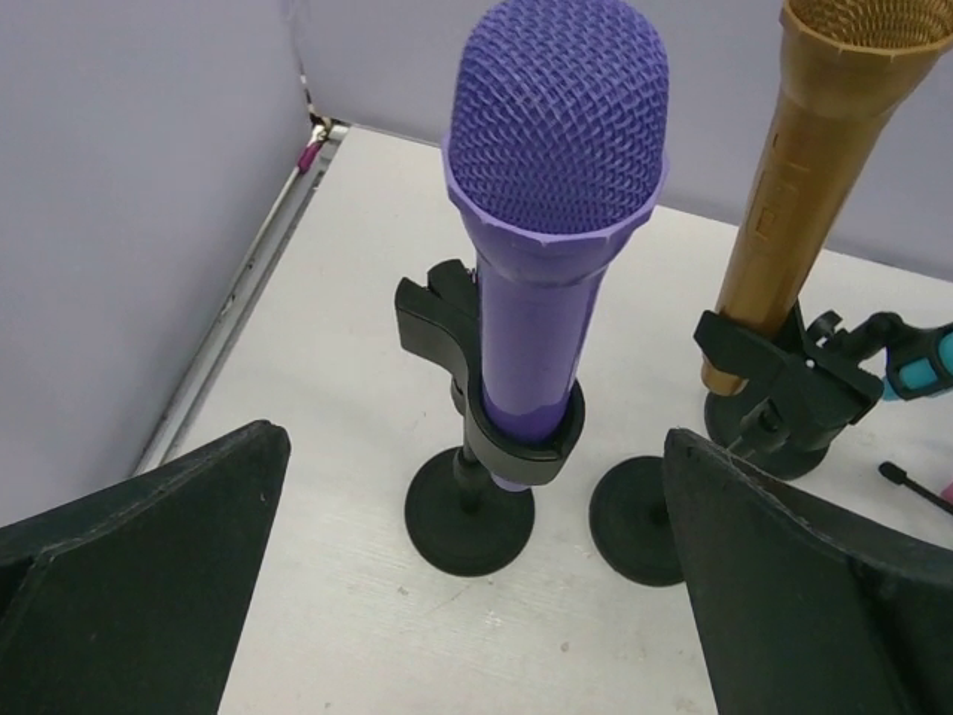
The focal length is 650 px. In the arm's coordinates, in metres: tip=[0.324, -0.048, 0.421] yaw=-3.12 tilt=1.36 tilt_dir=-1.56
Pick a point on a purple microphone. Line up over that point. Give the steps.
Purple microphone: pixel (551, 148)
Spot straight below the gripper: (457, 620)
Gap right in the image ≈ 0.012 m
Gap up in the image ≈ 0.037 m
Image right, in the arm's axes = (cos(yaw), sin(yaw)) = (cos(-3.12), sin(-3.12)) = (-1.000, -0.022)
Image up, in the arm's axes = (-sin(yaw), cos(yaw)) = (0.022, -1.000)
Move = gap right × image right + gap up × image up = 0.012 × (-1.000, -0.022) + 0.037 × (0.022, -1.000) = (-0.011, -0.037) m
Goal = tip + move = (0.324, -0.048) + (-0.011, -0.037) = (0.313, -0.085) m
Distance to move = √((-0.011)² + (-0.037)²) = 0.039 m
Lined up to begin with (within 0.02 m)? 0.039 ≥ 0.02, so no
